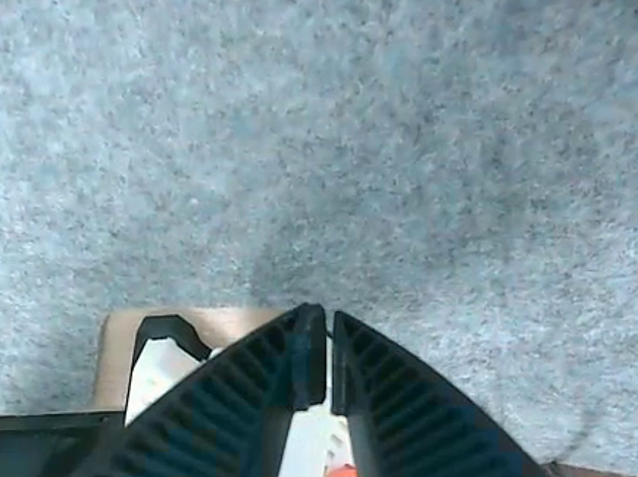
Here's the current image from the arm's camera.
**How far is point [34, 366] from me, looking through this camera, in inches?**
10.6 inches

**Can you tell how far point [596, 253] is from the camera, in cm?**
18.8 centimeters

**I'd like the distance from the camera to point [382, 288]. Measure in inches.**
8.3 inches

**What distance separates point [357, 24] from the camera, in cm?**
15.8 centimeters

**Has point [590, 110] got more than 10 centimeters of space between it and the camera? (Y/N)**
Y

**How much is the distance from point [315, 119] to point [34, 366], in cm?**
16.4 centimeters

